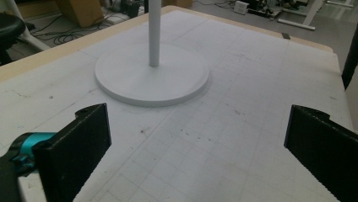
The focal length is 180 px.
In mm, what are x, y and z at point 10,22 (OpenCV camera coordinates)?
(-867, -407, 939)

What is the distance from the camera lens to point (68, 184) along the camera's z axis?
6.4 cm

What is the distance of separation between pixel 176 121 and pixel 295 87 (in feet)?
0.826

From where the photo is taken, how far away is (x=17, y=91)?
279 mm

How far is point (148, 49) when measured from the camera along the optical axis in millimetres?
392

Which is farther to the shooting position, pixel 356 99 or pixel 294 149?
pixel 356 99

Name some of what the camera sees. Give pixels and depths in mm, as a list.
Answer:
- gridded mat (236, 139): 246 mm

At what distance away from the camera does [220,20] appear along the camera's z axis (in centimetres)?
62.3

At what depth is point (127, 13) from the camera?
2.241m

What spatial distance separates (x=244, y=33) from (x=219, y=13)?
276.8 centimetres

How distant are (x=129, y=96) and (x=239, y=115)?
169mm

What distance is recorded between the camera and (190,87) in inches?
12.02

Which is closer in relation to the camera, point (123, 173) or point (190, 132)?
point (123, 173)

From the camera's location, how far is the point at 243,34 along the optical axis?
20.81 inches

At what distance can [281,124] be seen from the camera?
27.4cm

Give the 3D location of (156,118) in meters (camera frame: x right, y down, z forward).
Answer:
(-0.032, 0.026, 0.261)

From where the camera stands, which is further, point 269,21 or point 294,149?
point 269,21

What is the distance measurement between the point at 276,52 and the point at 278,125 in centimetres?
26.6
